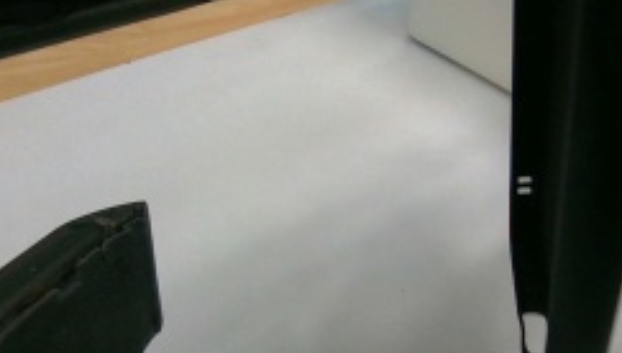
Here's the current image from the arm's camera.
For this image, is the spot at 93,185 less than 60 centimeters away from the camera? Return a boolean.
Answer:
true
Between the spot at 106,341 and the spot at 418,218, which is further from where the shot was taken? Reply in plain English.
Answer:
The spot at 418,218 lies farther out.
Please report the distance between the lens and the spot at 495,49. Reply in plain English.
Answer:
Roughly 35.3 centimeters from the viewpoint.
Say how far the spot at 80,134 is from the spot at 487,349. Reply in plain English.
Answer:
~25.7 centimeters
